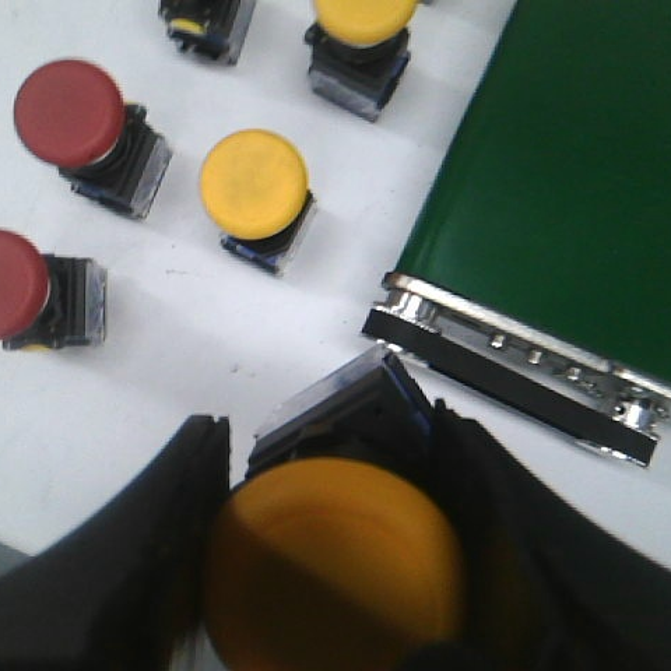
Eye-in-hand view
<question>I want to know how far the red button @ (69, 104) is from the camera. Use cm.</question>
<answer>24.4 cm</answer>
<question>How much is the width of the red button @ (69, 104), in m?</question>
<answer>0.038 m</answer>
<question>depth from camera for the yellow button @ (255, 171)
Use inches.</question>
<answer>9.5 in</answer>
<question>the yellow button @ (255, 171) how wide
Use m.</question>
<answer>0.038 m</answer>
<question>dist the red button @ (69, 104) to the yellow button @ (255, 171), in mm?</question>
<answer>70 mm</answer>
